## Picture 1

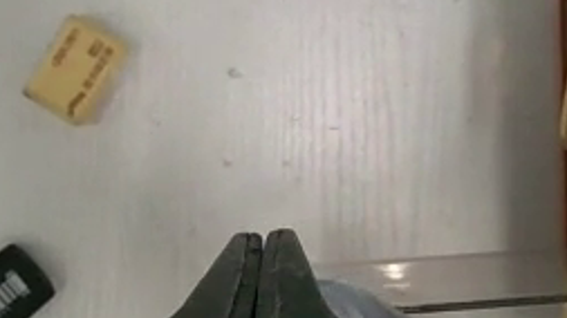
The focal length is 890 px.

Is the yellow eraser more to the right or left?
Left.

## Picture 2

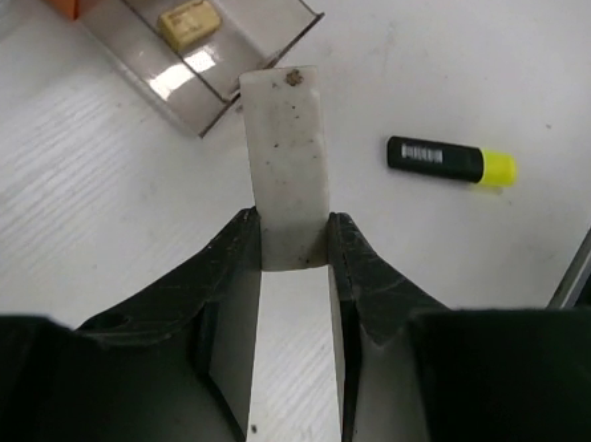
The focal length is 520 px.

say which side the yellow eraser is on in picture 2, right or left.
Left.

